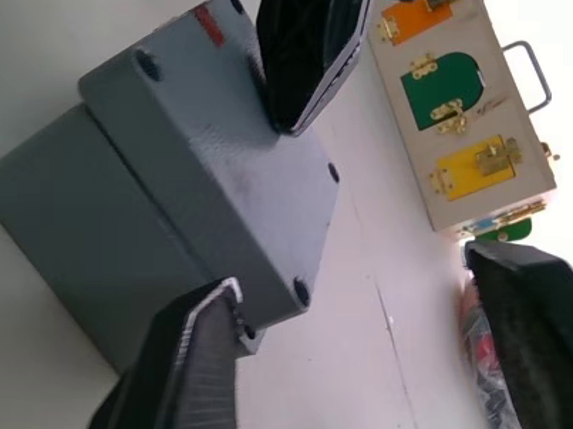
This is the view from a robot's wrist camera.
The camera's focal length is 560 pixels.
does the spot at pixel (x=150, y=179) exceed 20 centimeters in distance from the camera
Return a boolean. False
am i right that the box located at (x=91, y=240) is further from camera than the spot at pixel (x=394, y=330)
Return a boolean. False
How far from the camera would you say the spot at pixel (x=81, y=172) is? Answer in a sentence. It's 11.4 centimeters away.
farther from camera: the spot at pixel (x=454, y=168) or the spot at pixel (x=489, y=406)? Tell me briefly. The spot at pixel (x=454, y=168).
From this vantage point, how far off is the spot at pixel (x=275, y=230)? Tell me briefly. Looks like 12.9 centimeters.
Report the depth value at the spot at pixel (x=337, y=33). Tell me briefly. About 14.9 centimeters from the camera.
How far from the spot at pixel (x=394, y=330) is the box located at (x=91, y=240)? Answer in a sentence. I'd say 28.3 centimeters.
